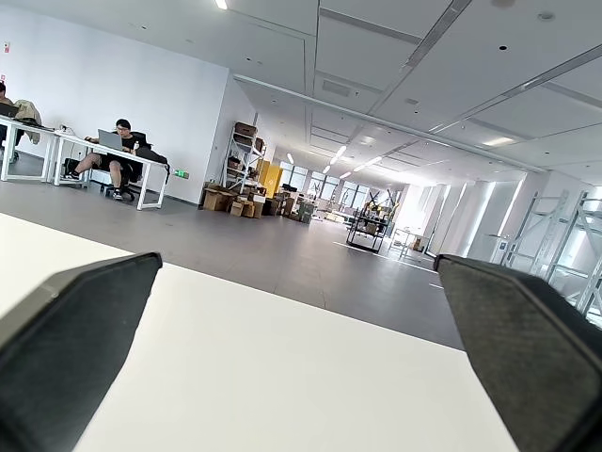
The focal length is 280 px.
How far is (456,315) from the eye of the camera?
8.5 cm

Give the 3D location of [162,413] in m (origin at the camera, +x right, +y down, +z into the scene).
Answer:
(-0.107, 0.133, 0.221)

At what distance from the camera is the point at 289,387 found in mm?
293

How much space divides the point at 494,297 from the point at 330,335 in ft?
1.24

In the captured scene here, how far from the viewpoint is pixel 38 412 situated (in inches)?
1.95

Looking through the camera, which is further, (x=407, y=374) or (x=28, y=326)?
(x=407, y=374)

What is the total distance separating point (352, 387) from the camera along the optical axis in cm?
32.0

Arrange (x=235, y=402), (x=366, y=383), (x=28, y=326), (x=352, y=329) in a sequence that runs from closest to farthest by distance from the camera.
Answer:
(x=28, y=326) → (x=235, y=402) → (x=366, y=383) → (x=352, y=329)

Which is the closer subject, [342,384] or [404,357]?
[342,384]

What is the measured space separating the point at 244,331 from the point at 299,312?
125 millimetres

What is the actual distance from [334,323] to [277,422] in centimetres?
23.5

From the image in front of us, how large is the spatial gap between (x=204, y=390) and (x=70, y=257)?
328 millimetres

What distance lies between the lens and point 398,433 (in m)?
0.27

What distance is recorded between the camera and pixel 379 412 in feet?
0.96

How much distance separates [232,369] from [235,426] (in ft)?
0.22

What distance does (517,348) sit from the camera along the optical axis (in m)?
0.06

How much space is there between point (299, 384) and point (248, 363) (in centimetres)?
5.9

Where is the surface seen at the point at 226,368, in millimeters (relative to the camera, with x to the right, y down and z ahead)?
(-76, 129, 293)

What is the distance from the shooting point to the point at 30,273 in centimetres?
35.5

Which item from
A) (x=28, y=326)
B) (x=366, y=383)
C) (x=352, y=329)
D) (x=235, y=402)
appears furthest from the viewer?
(x=352, y=329)

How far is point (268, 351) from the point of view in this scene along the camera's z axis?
0.34 meters

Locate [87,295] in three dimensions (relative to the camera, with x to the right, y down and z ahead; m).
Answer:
(-0.048, 0.012, 0.064)
